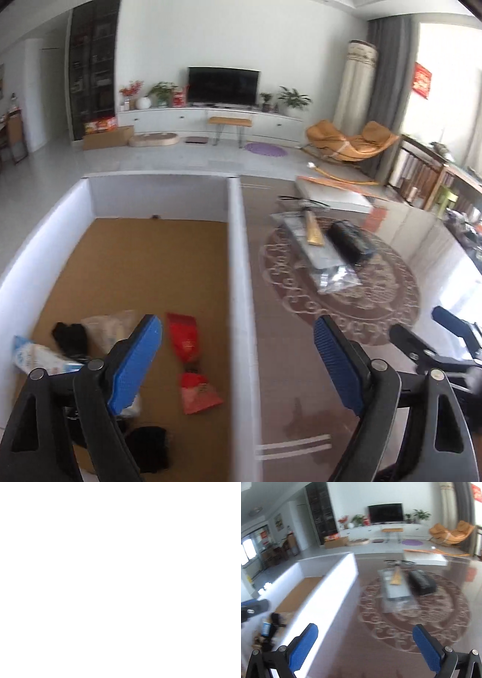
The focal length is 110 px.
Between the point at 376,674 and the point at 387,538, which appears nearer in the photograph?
the point at 376,674

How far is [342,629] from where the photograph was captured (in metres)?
0.248

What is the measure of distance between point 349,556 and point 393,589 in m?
0.184

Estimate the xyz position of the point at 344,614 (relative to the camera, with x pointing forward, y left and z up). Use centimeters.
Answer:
(28.7, 4.6, -9.2)

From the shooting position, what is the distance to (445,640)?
0.532ft

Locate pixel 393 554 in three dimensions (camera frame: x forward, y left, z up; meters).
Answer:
(0.569, -0.168, 0.139)

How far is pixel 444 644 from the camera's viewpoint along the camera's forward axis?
6.15 inches

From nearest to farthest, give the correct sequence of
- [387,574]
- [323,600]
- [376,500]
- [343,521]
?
[323,600]
[387,574]
[376,500]
[343,521]

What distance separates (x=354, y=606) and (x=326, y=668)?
183 mm

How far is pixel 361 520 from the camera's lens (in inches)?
107.72

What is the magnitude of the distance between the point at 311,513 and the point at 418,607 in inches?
154.44

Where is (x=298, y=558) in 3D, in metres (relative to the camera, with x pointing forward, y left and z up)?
(3.123, 1.987, 0.723)

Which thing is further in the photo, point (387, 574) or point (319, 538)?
point (319, 538)

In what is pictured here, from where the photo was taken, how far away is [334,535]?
113.19 inches

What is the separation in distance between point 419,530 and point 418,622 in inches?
110.95

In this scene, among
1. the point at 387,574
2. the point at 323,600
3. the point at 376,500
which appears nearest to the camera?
the point at 323,600

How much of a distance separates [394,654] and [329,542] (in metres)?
3.123

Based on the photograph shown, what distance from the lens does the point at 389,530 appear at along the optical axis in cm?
234.1

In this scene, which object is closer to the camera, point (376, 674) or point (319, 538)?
point (376, 674)

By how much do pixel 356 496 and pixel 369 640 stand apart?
3.341 meters

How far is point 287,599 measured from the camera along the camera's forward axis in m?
0.398

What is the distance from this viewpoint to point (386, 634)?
0.706ft

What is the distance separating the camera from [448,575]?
34.0 centimetres
